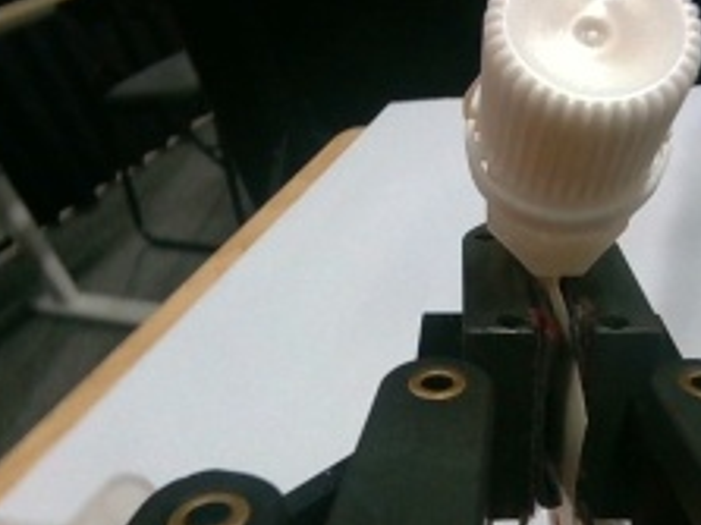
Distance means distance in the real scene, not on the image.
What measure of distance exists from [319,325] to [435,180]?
0.179 meters

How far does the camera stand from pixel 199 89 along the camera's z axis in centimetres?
156.6

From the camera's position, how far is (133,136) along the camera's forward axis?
2.642 metres

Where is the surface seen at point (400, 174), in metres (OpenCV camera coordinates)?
(0.044, -0.074, 0.577)

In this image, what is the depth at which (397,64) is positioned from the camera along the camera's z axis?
143.2 centimetres

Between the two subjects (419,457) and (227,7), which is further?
(227,7)

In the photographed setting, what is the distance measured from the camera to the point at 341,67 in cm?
150.8

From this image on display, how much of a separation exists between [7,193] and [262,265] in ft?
4.564

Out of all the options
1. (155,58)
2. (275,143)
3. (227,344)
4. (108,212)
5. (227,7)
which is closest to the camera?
(227,344)

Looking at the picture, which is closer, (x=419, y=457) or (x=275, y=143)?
(x=419, y=457)

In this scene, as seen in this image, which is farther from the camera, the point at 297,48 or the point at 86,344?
the point at 86,344

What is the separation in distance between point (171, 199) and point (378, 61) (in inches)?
43.45

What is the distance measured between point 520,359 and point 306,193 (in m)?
0.526

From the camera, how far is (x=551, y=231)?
81mm

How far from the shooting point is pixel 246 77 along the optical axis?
5.167 feet

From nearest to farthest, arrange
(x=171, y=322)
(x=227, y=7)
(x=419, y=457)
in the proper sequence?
1. (x=419, y=457)
2. (x=171, y=322)
3. (x=227, y=7)

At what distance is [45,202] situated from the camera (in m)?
2.344

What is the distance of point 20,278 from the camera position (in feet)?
7.075

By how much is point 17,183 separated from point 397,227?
80.73 inches

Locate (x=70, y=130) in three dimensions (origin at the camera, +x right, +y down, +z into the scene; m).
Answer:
(-0.892, -0.431, 2.397)

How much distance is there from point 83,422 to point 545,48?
408 mm

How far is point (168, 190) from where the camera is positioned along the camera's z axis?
2.406 metres

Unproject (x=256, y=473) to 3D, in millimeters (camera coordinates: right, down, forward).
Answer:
(-44, 102, 345)
